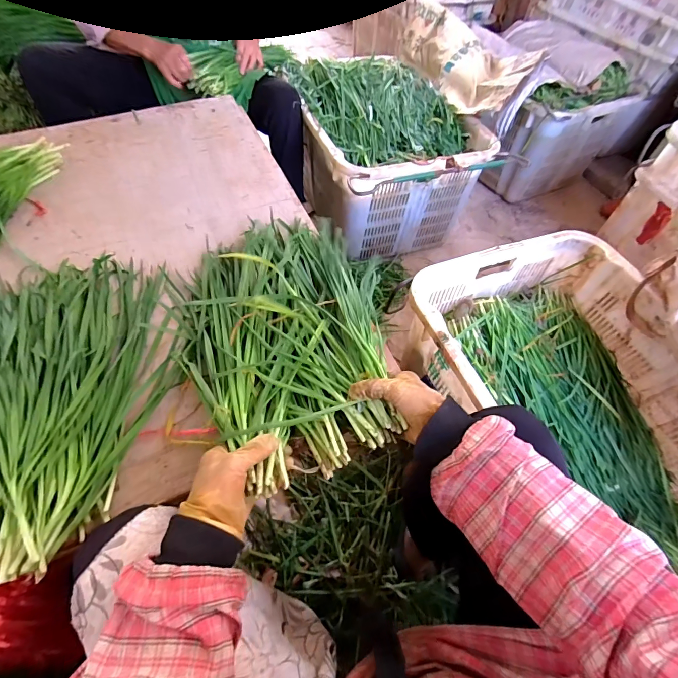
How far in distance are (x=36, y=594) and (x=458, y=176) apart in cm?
113.6

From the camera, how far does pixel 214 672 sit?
265 mm

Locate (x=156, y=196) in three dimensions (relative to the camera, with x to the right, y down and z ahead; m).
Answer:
(-0.360, -0.282, 0.700)

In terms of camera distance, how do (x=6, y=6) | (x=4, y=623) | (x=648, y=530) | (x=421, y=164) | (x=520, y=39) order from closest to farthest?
(x=4, y=623)
(x=648, y=530)
(x=421, y=164)
(x=6, y=6)
(x=520, y=39)

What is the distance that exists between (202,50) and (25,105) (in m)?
0.580

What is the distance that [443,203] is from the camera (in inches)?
41.03

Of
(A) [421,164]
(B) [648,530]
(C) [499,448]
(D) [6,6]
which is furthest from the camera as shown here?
(D) [6,6]

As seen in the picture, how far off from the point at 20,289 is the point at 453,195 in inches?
40.00

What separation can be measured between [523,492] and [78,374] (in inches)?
20.44

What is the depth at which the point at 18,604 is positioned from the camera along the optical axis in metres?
0.379

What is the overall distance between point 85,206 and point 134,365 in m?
0.399

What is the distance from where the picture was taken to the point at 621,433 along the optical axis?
700 millimetres

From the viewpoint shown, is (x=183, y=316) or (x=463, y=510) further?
(x=183, y=316)

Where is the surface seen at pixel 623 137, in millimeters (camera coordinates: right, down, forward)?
(1047, -742, 1302)

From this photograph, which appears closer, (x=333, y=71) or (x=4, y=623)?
(x=4, y=623)

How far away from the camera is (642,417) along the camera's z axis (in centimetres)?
73.5

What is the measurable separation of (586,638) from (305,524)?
551mm

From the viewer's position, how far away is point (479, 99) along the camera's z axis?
101.2 centimetres

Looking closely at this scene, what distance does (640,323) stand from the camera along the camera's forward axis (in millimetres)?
675

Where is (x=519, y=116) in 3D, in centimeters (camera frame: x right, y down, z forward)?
(58.1, -72.0, 114.3)

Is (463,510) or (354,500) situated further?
(354,500)

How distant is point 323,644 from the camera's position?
0.411 meters

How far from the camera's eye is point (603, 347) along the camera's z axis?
0.765 m
